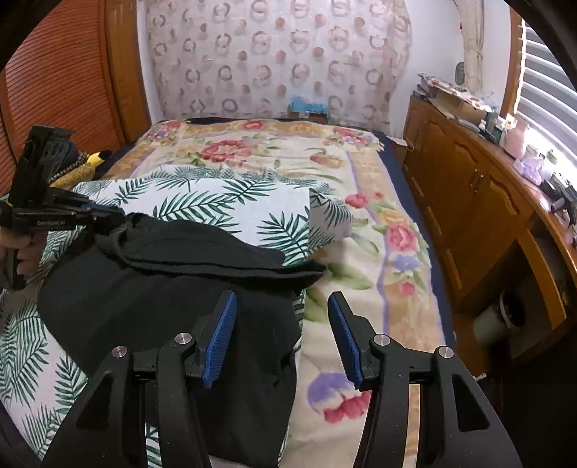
> Going by depth from the camera, is the surface at (x=284, y=67) the nearer one relative to the surface at (x=455, y=169)? Return JSON.
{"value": false}
> Looking at this photo, what's the depth of the surface at (x=305, y=81), in millimetres? Return JSON.
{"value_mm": 1553}
> which is deeper the surface at (x=314, y=358) or the surface at (x=458, y=220)
Return JSON.
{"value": "surface at (x=458, y=220)"}
> Estimate how far the surface at (x=305, y=81) lies from the surface at (x=284, y=67) in the physical scene. I need it in millimetres. Return JSON.
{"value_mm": 211}
> From where this photo was taken, how far away is the surface at (x=158, y=278), in millimetres? Return JSON.
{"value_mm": 140}
> Kindly provide the distance between the surface at (x=175, y=321) and the surface at (x=455, y=169). I need it in millimetres. Return JSON.
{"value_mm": 1415}
> Based on this photo, what's the distance between the surface at (x=158, y=278) and the surface at (x=458, y=220), in millimetres? Return JSON.
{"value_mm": 1322}
> Judge whether the surface at (x=175, y=321) lies more than 100 millimeters away from the camera. Return JSON.
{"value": true}
